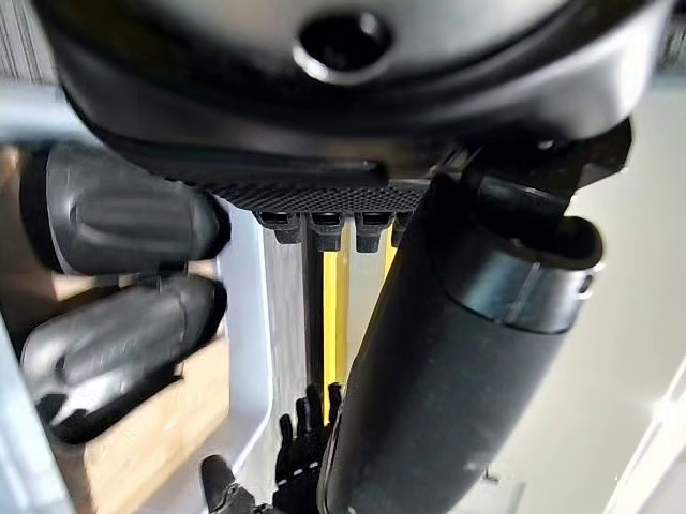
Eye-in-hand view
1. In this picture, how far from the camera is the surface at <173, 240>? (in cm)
approx. 48.9 centimeters
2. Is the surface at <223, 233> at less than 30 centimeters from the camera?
no
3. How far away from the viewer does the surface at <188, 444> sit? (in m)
approx. 0.574 meters
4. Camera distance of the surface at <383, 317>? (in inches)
approx. 3.0 inches
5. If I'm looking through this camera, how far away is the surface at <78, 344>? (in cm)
approx. 39.8 centimeters
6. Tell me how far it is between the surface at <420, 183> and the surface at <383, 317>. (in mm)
approx. 32 millimeters
